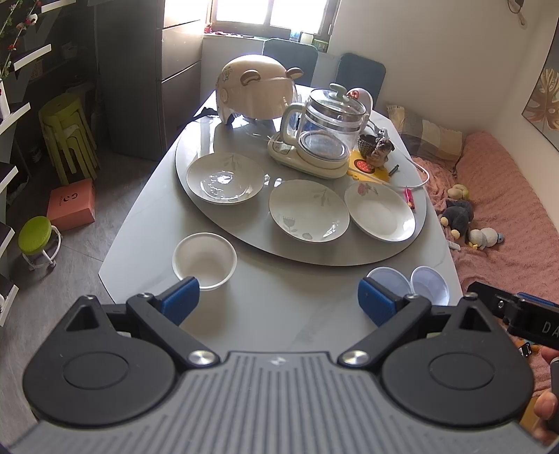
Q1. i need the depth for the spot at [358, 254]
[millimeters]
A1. roughly 566 mm

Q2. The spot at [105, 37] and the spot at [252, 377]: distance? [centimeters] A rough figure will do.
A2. roughly 194 cm

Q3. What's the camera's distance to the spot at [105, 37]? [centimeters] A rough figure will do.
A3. roughly 108 cm

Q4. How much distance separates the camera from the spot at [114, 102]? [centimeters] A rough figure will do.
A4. roughly 144 cm

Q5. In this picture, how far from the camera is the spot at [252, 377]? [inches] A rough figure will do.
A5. roughly 2 in

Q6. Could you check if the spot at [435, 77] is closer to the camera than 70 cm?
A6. no

